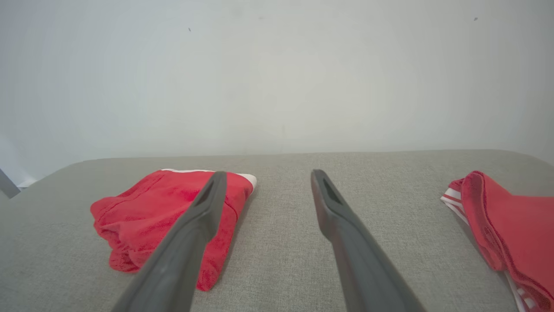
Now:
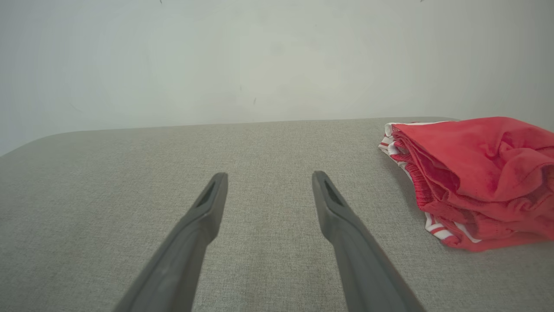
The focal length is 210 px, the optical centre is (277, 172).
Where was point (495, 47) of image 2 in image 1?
out of view
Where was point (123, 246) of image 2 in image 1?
out of view
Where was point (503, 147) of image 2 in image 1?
out of view
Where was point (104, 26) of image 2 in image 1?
[133, 54]
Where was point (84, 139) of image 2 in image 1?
[111, 172]
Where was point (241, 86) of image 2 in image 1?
[270, 113]
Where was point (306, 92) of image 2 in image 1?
[340, 119]
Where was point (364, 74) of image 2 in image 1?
[406, 99]
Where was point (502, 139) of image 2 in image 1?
out of view
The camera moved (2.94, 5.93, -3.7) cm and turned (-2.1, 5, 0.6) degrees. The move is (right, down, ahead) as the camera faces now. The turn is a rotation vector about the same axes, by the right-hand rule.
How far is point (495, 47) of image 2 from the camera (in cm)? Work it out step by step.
In image 1: out of view, so can't triangulate
Estimated depth ~ 44.0 cm
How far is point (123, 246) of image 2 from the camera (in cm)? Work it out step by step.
In image 1: out of view, so can't triangulate
Estimated depth ~ 20.8 cm
